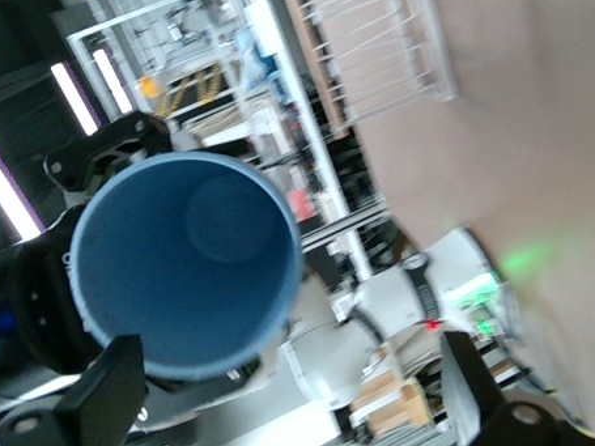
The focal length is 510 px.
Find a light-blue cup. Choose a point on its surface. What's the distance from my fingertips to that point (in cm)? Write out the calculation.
Where the fingertips would meet: pixel (293, 340), depth ≈ 16.4 cm
Light-blue cup: pixel (187, 253), depth ≈ 20.8 cm
Ahead = object depth - fingertip depth = 20.8 - 16.4 = 4.4 cm
Right of the fingertips ≈ -4.6 cm
Down from the fingertips ≈ -2.0 cm
Distance = √(ahead² + right² + down²) = √(4.4² + (-4.6)² + (-2.0)²) = 6.7 cm
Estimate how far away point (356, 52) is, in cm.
114.5
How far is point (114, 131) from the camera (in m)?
0.252
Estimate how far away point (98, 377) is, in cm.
12.3
